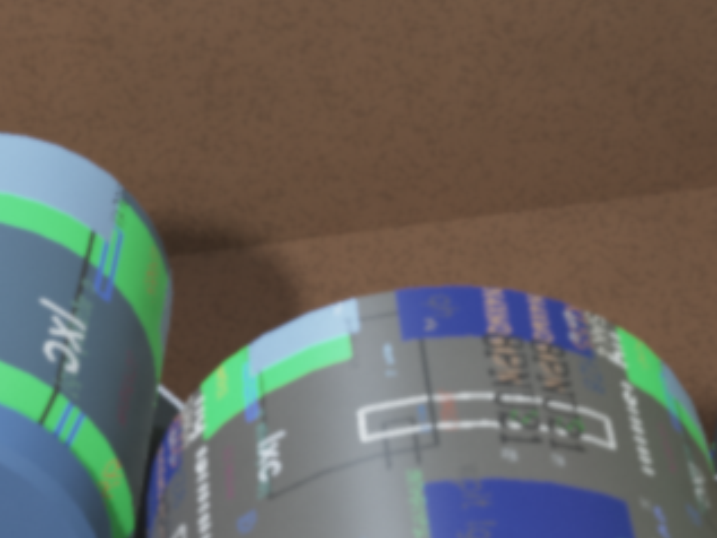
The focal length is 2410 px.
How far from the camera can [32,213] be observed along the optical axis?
454mm

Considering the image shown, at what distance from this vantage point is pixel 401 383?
341 mm

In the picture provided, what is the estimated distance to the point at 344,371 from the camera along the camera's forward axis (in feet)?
1.134

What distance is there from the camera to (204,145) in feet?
2.078

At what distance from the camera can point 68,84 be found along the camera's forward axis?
61.4cm
